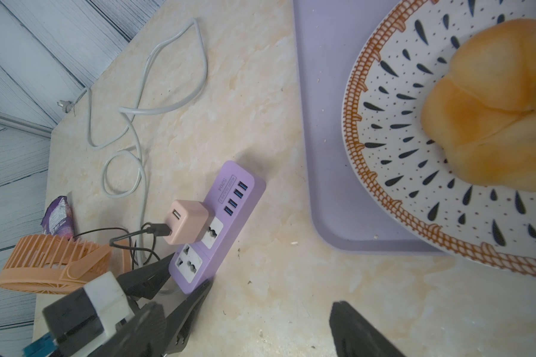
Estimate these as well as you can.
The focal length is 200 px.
**Question:** In which lateral direction, left or right, does the orange desk fan sit relative to the gripper?
**Answer:** left

**Question:** What distance is the patterned plate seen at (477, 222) from the robot's fingertips in m?
**Answer:** 0.16 m

**Question:** Which way should you move, and how far in each direction, so you point directly at the yellow bun seen at (479, 114) in m?
**Answer:** 0.14 m right; 0.07 m up

**Question:** Teleop check — nudging the hand 0.1 m forward, would it still be short of the orange desk fan? True or false?
**Answer:** true

**Question:** how far do the fingers have to go forward to get to the yellow bun seen at (479, 114)
Use m.
**Answer:** 0.07 m

